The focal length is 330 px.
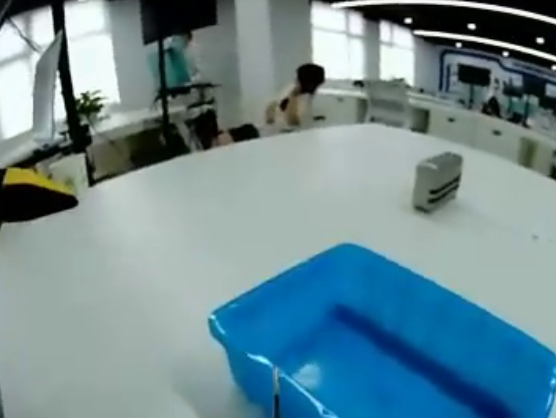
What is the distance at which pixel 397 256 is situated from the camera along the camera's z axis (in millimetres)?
316

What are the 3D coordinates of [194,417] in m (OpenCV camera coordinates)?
(-0.049, 0.116, 0.158)

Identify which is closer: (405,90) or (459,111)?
(459,111)

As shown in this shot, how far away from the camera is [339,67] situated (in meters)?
5.332

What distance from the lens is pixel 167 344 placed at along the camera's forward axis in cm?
21.3

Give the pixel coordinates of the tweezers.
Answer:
(276, 409)

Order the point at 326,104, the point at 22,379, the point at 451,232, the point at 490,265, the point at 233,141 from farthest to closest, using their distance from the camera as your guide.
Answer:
the point at 326,104
the point at 233,141
the point at 451,232
the point at 490,265
the point at 22,379

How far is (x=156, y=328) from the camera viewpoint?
0.749 feet

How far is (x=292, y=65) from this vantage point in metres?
3.898

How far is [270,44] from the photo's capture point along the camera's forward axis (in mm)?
3585

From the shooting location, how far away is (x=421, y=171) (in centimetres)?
40.8

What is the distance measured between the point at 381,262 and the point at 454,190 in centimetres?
32.3

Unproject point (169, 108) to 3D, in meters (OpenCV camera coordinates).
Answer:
(-0.722, -0.727, 2.145)

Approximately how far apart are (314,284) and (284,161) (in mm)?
458

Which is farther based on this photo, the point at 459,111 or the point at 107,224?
the point at 459,111

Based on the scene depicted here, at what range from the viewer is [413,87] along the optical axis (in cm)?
609.4

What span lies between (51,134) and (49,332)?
0.502 m

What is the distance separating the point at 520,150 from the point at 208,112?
2.307m
